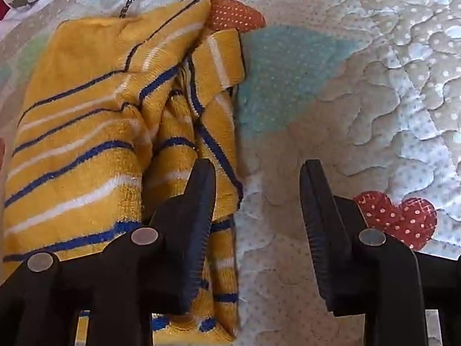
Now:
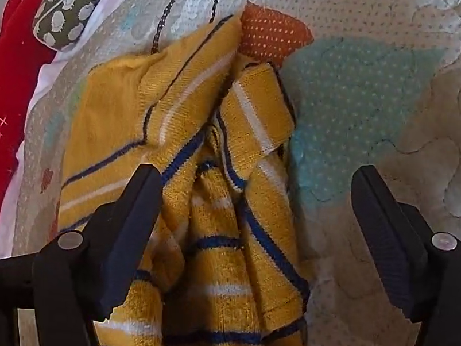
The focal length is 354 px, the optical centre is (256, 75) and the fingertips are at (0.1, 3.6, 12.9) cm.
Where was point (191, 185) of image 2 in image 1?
[165, 100]
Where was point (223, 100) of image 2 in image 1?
[195, 49]
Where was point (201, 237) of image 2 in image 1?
[168, 138]
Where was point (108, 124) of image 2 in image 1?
[82, 63]
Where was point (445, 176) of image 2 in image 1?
[349, 118]
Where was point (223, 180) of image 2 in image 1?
[186, 104]
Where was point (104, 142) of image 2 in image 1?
[77, 75]
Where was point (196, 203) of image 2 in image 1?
[166, 115]
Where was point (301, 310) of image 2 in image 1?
[236, 206]
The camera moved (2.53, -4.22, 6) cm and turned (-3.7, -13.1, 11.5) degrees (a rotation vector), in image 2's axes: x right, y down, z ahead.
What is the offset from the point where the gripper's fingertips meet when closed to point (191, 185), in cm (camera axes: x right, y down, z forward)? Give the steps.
Same point in image 1: (165, 100)
Lens distortion: small
Without the rotation = (165, 100) rotated by (3.7, 13.1, -11.5) degrees = (252, 86)
Shift in y = 86 − 185 = -99 px
Pixels from centre = 86 − 75 = 11 px
Depth = (focal length × move down − pixels from centre × move ahead) ÷ shift = (354 × (-4.22) − 11 × 6) ÷ (-99) = (-1493.88 − 66) ÷ (-99) = -1559.88 ÷ (-99) = 15.8 cm
Right of the camera ≈ -3.0 cm
Down from the camera ≈ 5.1 cm
From the fingertips = (right, down, depth) − fingertips = (-3.0, 5.1, 15.8) − (0.1, 3.6, 12.9) = (-3.1, 1.5, 2.9) cm
Would the fingertips close on that exact spot? no
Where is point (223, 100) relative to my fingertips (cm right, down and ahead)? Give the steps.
Same point in image 1: (195, 49)
Lens distortion: small
Without the rotation = (195, 49) rotated by (3.7, 13.1, -11.5) degrees = (270, 31)
Shift in y = 31 − 100 = -69 px
Pixels from centre = 31 − 75 = -44 px
Depth = (focal length × move down − pixels from centre × move ahead) ÷ shift = (354 × (-4.22) − (-44) × 6) ÷ (-69) = (-1493.88 − (-264)) ÷ (-69) = -1229.88 ÷ (-69) = 17.8 cm
Right of the camera = (x − centre x) × depth ÷ focal length = (223 − 256) × 17.8 ÷ 354 = -1.7 cm
Down from the camera = (y − centre y) × depth ÷ focal length = (100 − 75) × 17.8 ÷ 354 = 1.3 cm
From the fingertips = (right, down, depth) − fingertips = (-1.7, 1.3, 17.8) − (0.1, 3.6, 12.9) = (-1.8, -2.3, 4.9) cm
Would the fingertips close on that exact spot? no
